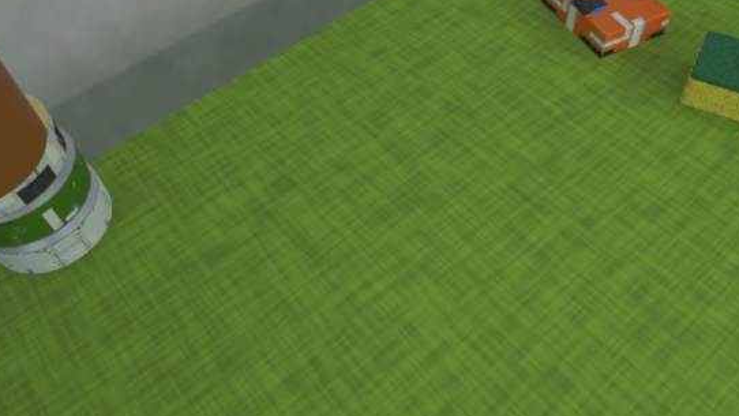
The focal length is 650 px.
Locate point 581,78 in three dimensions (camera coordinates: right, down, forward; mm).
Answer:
(177, -108, 530)

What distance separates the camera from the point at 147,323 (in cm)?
42.9

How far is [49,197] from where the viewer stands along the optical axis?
0.41 metres

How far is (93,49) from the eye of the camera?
700 mm

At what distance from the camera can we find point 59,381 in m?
0.41

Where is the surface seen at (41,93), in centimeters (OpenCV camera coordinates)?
(-35.5, -12.5, 69.4)

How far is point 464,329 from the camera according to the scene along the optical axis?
41.3cm

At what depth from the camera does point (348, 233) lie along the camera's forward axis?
0.46 meters

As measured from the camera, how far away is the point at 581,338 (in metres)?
0.40

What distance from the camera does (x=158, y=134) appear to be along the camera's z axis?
0.52 m

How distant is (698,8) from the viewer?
1.868ft
